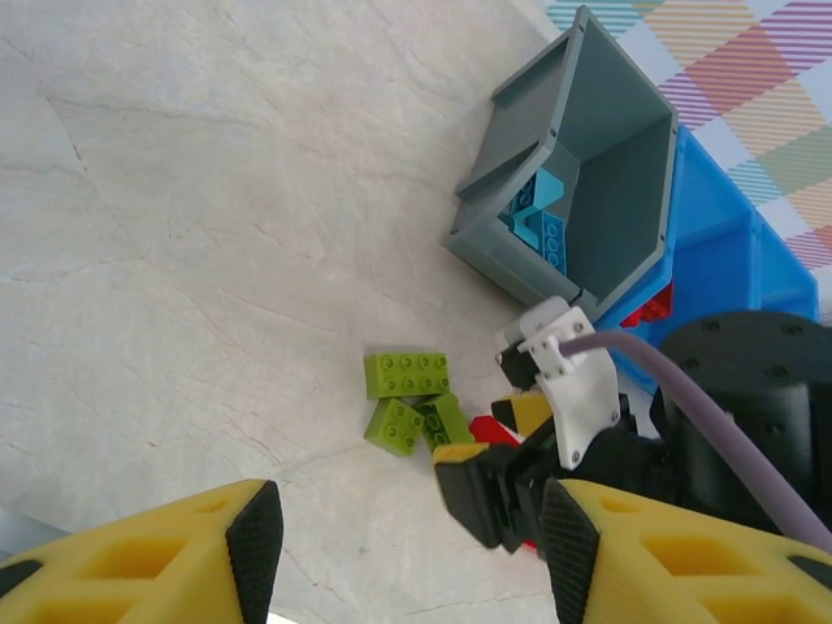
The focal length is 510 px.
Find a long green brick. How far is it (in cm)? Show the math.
Position in the image: (394, 373)
Edge pixels: (405, 354), (408, 396)
Size in pixels = sqrt((408 - 405)^2 + (396 - 354)^2) = 42 px
True size ≈ 3.1 cm
Distance = focal length * true size / size in pixels = 510 * 3.1 / 42 = 37.6 cm
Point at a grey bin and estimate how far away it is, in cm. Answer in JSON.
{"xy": [579, 113], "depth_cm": 54.2}
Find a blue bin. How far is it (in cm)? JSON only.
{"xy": [729, 260], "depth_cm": 55.8}
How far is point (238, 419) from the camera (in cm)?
32.3
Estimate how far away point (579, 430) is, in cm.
25.6
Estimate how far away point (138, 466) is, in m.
0.287
